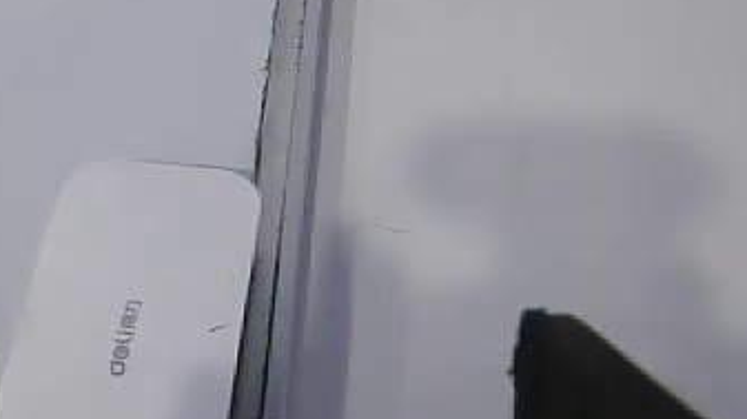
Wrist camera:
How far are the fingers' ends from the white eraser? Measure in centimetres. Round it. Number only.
17

